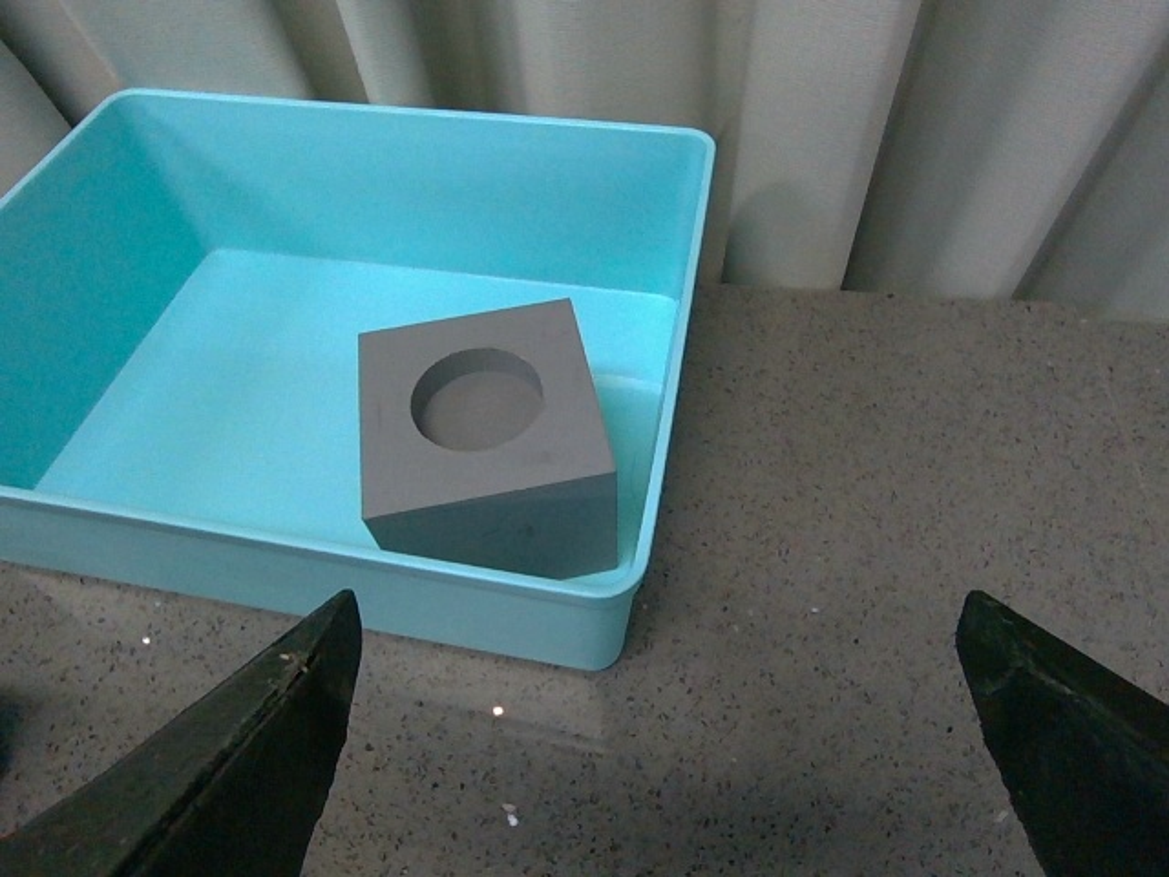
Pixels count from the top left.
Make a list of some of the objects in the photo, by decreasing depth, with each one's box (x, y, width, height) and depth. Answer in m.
- light blue plastic bin: [0, 91, 714, 578], 0.439 m
- gray curtain: [0, 0, 1169, 318], 0.362 m
- gray block: [358, 300, 259, 277], 0.274 m

